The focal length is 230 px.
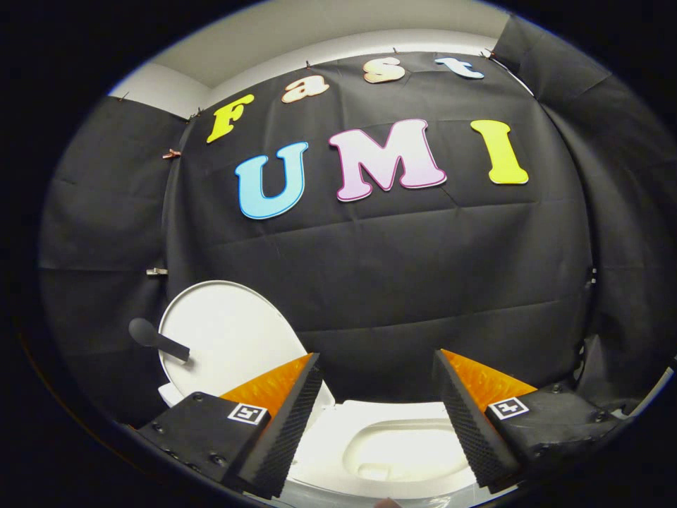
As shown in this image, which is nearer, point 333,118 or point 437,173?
point 437,173

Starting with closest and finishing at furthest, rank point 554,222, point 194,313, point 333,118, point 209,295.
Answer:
1. point 194,313
2. point 209,295
3. point 554,222
4. point 333,118

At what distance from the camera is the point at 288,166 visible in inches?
31.59

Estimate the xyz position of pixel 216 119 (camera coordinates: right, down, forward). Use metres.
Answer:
(-0.737, -0.867, 0.955)

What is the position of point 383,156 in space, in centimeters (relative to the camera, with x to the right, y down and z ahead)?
(14.0, -38.2, 71.6)

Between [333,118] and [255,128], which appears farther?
[255,128]

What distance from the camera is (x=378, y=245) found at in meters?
0.707

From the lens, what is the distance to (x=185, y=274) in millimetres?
911

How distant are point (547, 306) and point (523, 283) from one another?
15.4cm

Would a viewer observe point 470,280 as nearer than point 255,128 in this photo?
Yes

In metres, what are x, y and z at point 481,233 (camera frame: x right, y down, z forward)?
(0.442, -0.081, 0.623)

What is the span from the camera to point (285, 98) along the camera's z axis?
0.853 metres

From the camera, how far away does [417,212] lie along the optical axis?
2.230 feet

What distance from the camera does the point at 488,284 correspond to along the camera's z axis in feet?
1.996

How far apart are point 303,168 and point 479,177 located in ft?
2.024

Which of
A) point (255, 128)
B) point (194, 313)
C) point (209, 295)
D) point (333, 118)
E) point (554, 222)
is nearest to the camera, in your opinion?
point (194, 313)

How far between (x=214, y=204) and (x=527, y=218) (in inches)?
47.66

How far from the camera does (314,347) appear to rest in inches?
29.09

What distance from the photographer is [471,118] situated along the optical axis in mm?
631

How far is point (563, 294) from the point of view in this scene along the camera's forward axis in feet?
1.685

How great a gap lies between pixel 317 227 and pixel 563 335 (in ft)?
3.408

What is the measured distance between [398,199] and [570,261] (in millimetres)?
690

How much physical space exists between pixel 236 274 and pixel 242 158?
21.96 inches
